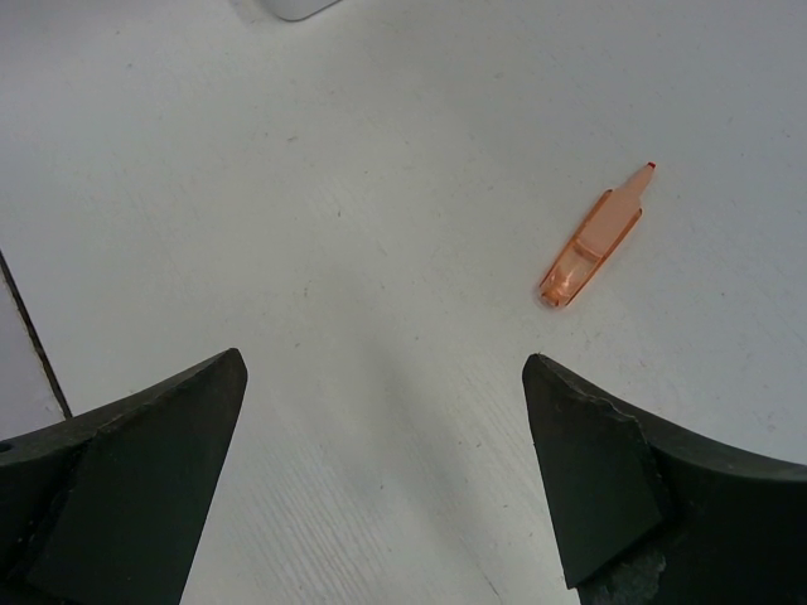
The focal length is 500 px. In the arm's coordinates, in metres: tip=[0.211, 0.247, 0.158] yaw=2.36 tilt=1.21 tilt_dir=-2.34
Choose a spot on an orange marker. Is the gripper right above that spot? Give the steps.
Orange marker: at (614, 214)
Where the gripper would land: (402, 418)
Gap right in the image: about 0.129 m
Gap up in the image: about 0.120 m
Image right, in the arm's axes = (cos(yaw), sin(yaw)) = (cos(2.36), sin(2.36)) = (-0.710, 0.704)
Image up, in the arm's axes = (-sin(yaw), cos(yaw)) = (-0.704, -0.710)
Move = gap right * image right + gap up * image up = 0.129 * (-0.710, 0.704) + 0.120 * (-0.704, -0.710) = (-0.176, 0.006) m
Goal = tip + move = (0.211, 0.247) + (-0.176, 0.006) = (0.035, 0.253) m
Length of the move = sqrt((-0.176)^2 + 0.006^2) = 0.176 m
Lined up (within 0.02 m)? 0.176 >= 0.02, so no
